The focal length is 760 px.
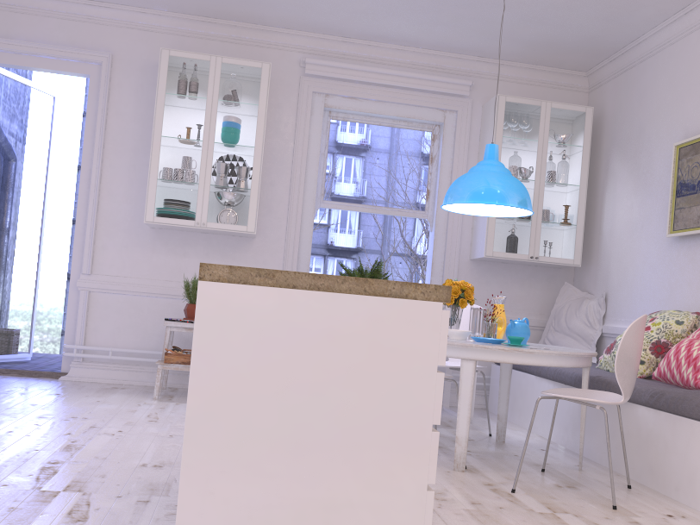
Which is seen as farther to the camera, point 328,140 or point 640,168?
point 328,140

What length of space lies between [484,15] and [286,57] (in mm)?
1658

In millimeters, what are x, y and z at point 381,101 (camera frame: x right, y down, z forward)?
(264, -1343, 6415)

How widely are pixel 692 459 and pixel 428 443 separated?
77.0 inches

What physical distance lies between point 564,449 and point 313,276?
3186 mm

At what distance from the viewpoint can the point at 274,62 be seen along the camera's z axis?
6274 mm

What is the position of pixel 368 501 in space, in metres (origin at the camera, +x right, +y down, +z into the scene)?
(0.05, 0.62, 1.96)

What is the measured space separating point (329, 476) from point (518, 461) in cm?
242

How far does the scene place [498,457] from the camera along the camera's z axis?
4.17 metres

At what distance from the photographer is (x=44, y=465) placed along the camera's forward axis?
3.17 m

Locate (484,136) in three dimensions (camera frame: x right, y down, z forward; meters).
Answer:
(1.12, -1.05, 6.37)

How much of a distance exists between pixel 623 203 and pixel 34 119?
5.00 metres

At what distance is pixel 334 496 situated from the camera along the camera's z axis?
1.95 meters

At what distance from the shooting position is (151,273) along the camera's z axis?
6071 mm

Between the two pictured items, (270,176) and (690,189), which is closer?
(690,189)

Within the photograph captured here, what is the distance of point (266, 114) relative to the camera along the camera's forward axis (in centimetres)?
586

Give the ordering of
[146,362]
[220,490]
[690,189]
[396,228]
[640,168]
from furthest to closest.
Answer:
[396,228] → [146,362] → [640,168] → [690,189] → [220,490]

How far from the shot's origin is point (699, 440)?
10.9 feet

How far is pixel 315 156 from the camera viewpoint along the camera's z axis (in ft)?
20.8

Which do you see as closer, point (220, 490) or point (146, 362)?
point (220, 490)

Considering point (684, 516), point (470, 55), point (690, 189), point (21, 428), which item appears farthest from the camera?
point (470, 55)

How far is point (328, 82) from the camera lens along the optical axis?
6316mm

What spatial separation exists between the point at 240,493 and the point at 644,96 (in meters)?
4.83
